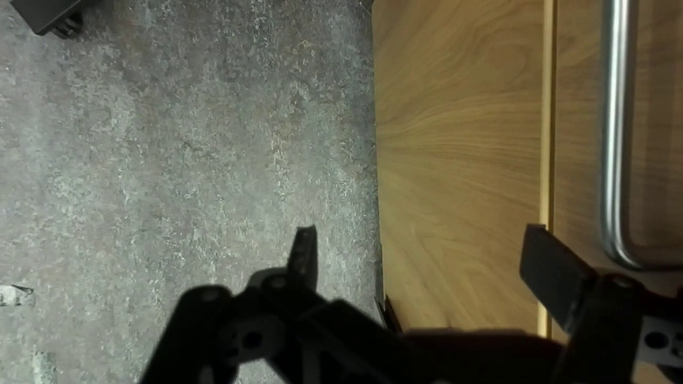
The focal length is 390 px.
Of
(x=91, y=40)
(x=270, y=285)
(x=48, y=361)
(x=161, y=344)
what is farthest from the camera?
(x=48, y=361)

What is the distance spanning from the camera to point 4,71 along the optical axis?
2.685 feet

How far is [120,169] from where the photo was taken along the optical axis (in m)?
0.856

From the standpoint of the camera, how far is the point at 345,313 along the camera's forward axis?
0.308 feet

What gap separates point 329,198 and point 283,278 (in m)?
0.771

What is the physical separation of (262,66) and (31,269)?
0.685 meters

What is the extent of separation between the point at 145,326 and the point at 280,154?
0.509 metres

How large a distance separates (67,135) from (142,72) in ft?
0.701

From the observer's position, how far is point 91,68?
82.5 cm

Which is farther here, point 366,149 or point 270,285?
point 366,149

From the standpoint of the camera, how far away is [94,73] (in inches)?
32.55

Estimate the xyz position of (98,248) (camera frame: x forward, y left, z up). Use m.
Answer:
(0.877, 0.549, -0.122)

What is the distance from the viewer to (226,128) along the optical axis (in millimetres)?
855

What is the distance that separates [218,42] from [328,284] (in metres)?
0.587

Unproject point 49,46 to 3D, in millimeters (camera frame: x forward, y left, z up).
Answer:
(815, 611, 308)

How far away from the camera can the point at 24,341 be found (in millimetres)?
899

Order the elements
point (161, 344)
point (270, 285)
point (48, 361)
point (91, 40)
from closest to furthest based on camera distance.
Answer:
point (161, 344) < point (270, 285) < point (91, 40) < point (48, 361)

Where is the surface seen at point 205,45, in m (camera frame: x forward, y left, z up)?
(0.830, 0.292, 0.315)

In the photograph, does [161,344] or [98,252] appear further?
[98,252]

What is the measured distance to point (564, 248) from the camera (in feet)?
0.450

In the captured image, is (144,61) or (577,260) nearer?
(577,260)

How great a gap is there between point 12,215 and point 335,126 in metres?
0.734

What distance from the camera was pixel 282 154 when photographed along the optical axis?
0.869 metres
